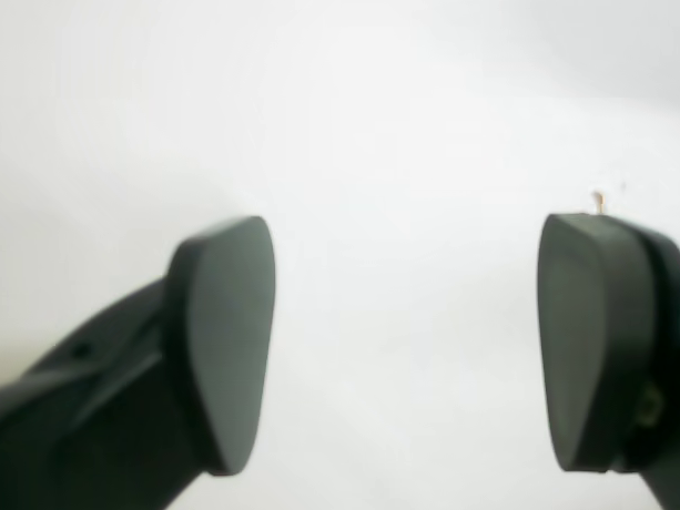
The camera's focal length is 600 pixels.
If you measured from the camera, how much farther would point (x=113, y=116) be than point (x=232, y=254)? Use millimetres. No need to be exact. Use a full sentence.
The depth gap between point (x=232, y=254) and the farther point (x=113, y=116) is 138 mm.
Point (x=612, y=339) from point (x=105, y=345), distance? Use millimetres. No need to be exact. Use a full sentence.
The distance separating point (x=612, y=339) and point (x=105, y=345) is roughly 67 mm.
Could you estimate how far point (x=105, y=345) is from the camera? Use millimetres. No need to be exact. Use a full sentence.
Looking through the camera, point (x=105, y=345) is about 84 mm away.
